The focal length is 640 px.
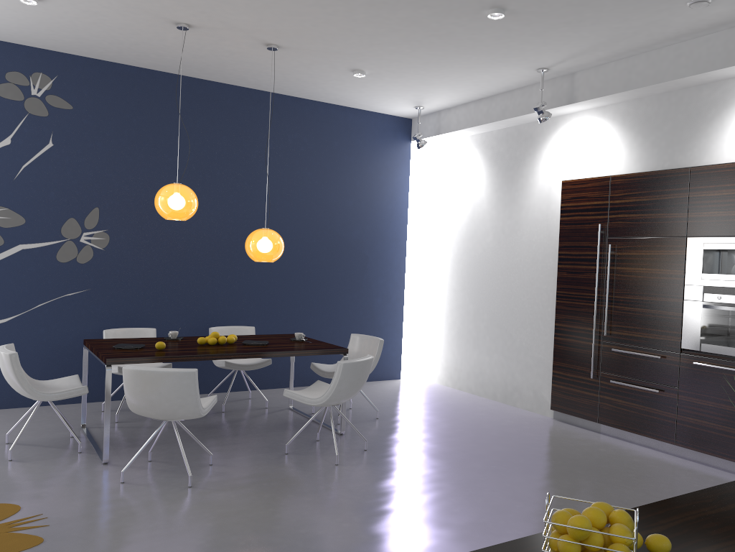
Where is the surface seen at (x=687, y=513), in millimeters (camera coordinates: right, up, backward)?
(969, -719, -1929)

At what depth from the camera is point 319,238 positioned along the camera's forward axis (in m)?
7.87

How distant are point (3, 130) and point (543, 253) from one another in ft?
18.2

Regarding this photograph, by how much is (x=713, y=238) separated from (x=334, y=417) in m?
3.79

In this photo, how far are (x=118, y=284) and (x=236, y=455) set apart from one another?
8.55ft

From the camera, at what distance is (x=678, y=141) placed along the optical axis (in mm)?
5609

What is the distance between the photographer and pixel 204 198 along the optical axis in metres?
7.08

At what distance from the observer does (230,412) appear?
641cm

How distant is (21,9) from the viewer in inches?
204

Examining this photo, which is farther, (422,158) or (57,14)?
(422,158)

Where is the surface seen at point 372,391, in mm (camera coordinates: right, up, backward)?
(57, -1400, -7733)

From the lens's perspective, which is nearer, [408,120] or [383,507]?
[383,507]

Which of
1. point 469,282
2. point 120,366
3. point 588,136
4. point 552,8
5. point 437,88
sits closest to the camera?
point 552,8

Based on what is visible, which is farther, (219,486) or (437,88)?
(437,88)

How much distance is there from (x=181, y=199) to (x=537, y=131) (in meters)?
3.95

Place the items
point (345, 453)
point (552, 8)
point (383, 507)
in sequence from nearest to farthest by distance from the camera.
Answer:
point (383, 507), point (552, 8), point (345, 453)

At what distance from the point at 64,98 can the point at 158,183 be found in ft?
3.95

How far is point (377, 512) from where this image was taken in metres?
4.00

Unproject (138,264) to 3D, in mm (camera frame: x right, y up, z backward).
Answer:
(-2429, 118, -6743)

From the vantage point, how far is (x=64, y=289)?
637 centimetres

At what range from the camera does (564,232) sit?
6.59 m

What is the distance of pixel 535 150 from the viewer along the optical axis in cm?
703

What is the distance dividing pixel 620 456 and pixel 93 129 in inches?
232
